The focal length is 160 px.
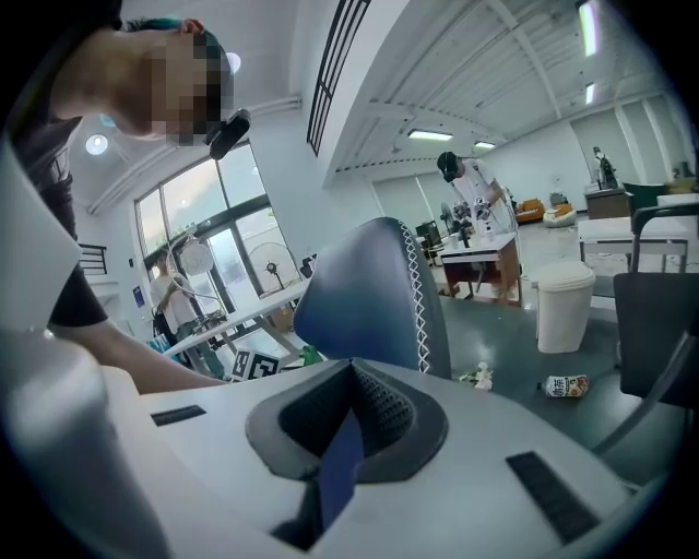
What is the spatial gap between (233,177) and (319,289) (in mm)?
4346

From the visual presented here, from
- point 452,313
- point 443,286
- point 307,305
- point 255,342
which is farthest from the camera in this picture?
point 255,342

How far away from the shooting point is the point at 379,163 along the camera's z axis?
11.714ft

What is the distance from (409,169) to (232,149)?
4.591 m

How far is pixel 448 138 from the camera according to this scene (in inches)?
93.43

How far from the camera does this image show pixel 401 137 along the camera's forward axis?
2.616 metres

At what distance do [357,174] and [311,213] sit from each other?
4.875 ft

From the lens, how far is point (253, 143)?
2838mm

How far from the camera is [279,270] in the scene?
11.052ft

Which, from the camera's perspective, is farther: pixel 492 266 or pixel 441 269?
pixel 441 269

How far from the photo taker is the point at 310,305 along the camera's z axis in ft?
1.340

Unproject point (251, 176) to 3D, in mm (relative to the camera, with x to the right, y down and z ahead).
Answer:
(-2260, -2323, 3055)

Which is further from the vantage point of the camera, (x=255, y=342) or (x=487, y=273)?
(x=255, y=342)

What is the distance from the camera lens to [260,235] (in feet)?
10.610

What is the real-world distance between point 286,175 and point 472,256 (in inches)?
145.92

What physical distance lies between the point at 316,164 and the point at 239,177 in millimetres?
1777

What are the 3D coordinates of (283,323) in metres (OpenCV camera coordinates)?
(-1.234, 0.804, 2.808)

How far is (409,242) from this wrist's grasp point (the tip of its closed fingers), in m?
0.136

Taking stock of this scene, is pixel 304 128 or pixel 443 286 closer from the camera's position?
pixel 443 286

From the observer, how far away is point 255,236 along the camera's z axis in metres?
3.205

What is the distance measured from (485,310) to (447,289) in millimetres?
990

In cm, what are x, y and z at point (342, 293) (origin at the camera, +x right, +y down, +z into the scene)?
(-1.7, 2.5, 29.0)

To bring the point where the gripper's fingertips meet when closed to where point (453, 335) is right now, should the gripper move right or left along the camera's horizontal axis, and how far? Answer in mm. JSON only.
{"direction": "right", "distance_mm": 697}

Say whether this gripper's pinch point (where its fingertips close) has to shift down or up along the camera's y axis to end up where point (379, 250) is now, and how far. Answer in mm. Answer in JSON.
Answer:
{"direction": "up", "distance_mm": 90}

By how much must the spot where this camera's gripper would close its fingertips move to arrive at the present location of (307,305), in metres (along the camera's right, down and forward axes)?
(-0.109, 0.015, 0.316)

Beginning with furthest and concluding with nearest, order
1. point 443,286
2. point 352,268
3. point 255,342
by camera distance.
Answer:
point 255,342 → point 443,286 → point 352,268

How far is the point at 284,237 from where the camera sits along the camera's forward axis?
3.214 metres
